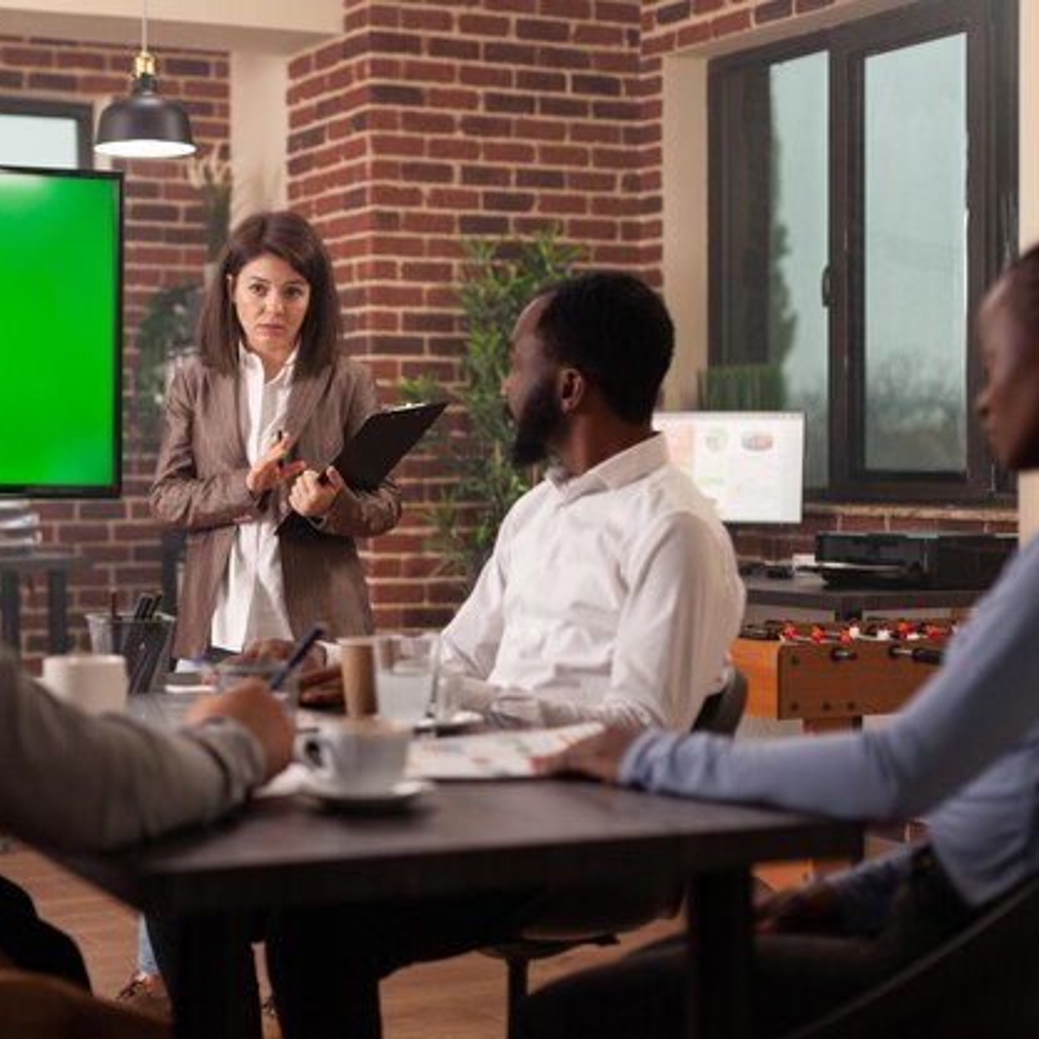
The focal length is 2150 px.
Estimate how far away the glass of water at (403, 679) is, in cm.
230.2
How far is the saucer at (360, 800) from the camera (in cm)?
185.9
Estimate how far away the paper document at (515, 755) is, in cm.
215.8
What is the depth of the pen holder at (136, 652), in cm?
281.6
